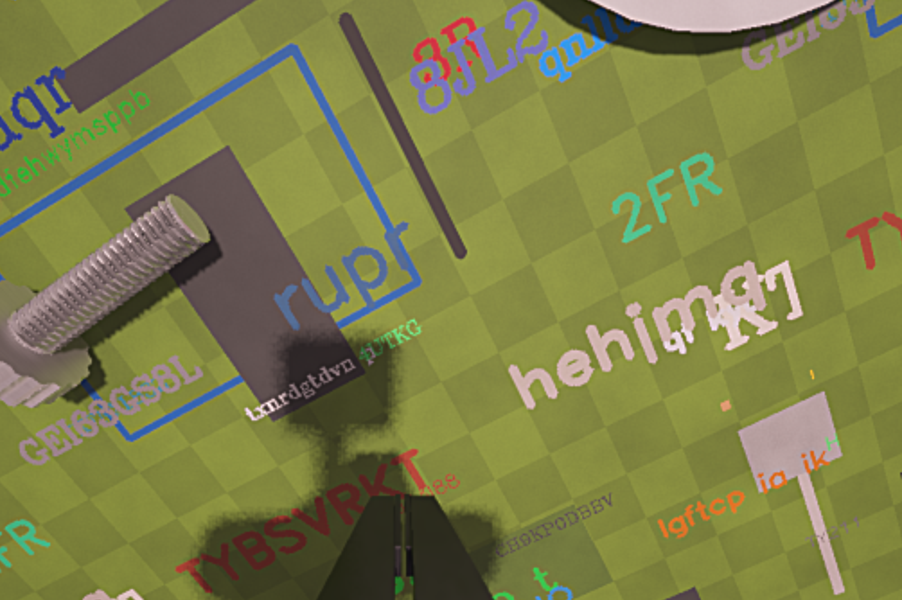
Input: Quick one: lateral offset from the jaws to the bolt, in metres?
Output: left 0.129
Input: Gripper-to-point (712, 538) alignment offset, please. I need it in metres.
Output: right 0.161; down 0.084
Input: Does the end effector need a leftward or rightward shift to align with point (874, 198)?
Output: right
